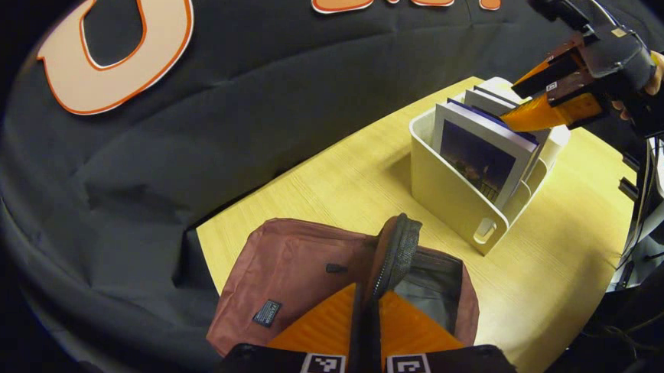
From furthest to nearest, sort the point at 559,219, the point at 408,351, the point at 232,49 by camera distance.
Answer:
the point at 559,219 → the point at 232,49 → the point at 408,351

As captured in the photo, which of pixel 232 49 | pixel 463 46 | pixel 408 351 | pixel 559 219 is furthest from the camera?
pixel 463 46

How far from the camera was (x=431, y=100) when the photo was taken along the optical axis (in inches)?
28.33

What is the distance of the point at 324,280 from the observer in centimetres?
33.8

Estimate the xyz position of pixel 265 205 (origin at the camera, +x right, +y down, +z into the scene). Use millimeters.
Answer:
(-162, 51, 581)

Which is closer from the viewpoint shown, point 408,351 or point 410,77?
point 408,351

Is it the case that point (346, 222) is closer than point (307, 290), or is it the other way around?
point (307, 290)

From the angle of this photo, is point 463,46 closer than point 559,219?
No

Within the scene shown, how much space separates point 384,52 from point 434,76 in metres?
0.276

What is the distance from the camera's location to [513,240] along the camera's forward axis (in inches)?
14.82

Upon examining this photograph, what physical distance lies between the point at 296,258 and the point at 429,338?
1.001 ft

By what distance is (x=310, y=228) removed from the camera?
0.388m

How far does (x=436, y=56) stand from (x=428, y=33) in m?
0.110

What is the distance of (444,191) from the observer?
389 millimetres

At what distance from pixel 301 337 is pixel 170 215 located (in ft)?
1.772

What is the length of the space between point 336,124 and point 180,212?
0.444 metres

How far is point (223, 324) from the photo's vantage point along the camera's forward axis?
0.278 meters

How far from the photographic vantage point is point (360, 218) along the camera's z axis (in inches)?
19.70

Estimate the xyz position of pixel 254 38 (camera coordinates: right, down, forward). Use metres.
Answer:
(-0.124, -0.251, 0.293)

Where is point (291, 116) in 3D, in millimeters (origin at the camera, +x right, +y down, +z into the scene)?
(-85, -160, 473)

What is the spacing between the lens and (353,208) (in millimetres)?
522

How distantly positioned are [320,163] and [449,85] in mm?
556

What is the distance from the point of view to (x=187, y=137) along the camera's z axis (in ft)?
1.228
